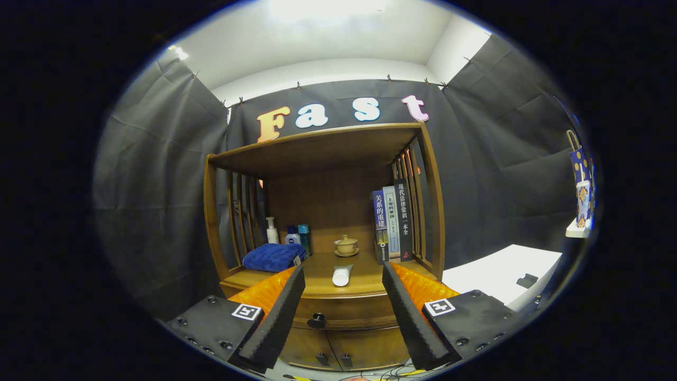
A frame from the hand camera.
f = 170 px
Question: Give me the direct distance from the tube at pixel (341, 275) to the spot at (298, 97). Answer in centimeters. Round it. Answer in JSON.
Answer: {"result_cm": 119}

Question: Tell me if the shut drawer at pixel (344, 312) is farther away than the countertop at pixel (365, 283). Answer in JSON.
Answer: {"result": false}

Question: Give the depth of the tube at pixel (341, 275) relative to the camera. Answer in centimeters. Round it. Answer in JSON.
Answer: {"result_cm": 36}

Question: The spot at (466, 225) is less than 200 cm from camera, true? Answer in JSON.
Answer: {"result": true}

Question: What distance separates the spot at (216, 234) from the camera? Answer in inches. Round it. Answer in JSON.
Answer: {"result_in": 15}

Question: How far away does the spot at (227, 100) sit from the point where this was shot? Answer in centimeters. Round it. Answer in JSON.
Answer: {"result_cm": 109}

